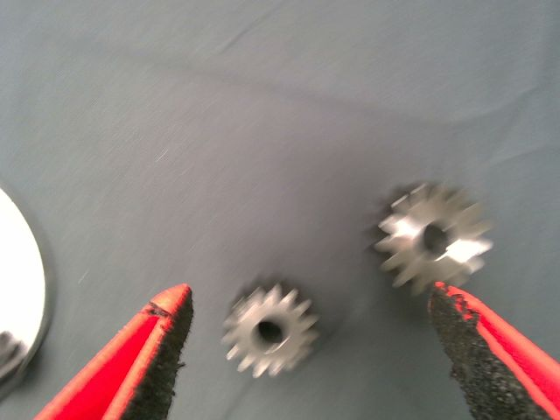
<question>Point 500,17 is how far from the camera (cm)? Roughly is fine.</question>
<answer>17 centimeters</answer>
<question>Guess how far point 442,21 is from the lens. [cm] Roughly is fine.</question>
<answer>17 centimeters</answer>
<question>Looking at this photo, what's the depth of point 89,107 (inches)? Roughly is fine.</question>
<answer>6 inches</answer>
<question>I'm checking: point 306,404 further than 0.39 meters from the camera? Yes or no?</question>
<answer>no</answer>
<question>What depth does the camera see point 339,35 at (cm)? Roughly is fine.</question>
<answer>17 centimeters</answer>
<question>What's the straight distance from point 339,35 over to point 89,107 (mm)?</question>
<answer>128 millimeters</answer>
